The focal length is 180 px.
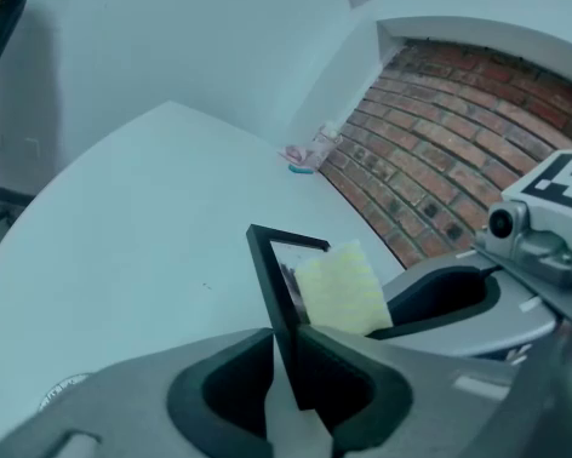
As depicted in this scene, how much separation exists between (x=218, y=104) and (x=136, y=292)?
27.84 inches

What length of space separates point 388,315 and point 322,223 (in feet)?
0.79

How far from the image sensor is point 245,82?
552 mm

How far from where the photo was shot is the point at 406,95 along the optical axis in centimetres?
48.4

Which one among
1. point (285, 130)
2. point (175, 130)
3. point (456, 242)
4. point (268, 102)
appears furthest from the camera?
point (285, 130)

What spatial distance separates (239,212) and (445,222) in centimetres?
45.3

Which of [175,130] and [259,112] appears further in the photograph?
[259,112]

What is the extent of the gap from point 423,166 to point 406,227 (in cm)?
17.6

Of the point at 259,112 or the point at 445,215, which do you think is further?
the point at 259,112

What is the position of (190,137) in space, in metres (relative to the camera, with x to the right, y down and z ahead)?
(-0.172, -0.169, 0.297)

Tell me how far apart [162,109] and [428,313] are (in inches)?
22.95

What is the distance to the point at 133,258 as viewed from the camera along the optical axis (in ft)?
0.31

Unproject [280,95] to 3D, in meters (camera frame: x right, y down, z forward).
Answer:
(-0.020, -0.495, 0.597)

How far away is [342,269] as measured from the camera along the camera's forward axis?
0.280ft

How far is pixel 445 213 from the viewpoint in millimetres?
356

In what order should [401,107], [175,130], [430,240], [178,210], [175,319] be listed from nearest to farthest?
[175,319] → [178,210] → [175,130] → [430,240] → [401,107]

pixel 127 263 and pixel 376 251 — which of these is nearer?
pixel 127 263

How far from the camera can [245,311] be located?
0.11 m

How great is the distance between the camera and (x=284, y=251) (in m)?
0.18

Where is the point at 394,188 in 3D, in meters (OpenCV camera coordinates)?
(0.309, -0.120, 0.477)

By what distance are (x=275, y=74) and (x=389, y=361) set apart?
791mm

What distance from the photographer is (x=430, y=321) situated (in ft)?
0.22

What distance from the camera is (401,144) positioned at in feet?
1.58
